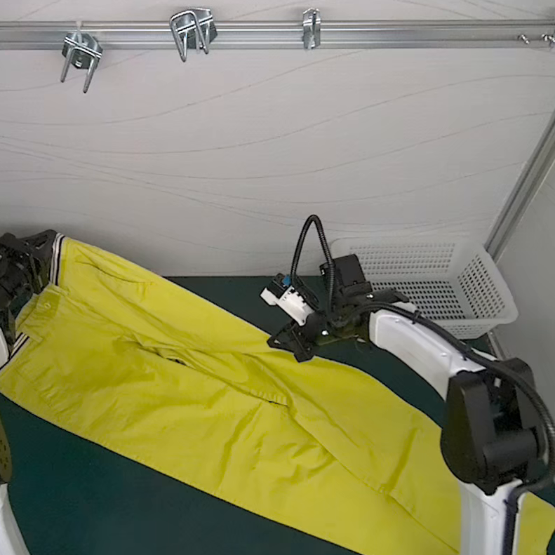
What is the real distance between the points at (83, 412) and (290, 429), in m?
0.402
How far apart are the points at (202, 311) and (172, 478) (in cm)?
30.6
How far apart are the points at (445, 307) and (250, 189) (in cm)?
52.2
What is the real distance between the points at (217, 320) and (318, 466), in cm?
32.5
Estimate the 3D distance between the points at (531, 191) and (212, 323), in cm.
70.9
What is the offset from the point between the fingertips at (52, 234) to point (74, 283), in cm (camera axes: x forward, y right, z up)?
2.8, 3.2, -8.3
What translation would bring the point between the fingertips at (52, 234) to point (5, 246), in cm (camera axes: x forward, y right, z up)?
-9.3, -4.4, -3.6
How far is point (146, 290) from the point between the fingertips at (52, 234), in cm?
19.2
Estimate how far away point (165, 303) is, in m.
0.936
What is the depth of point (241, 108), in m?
0.931
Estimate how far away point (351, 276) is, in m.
0.804
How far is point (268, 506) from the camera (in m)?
0.905
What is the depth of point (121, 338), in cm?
108.8
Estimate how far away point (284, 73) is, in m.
0.888
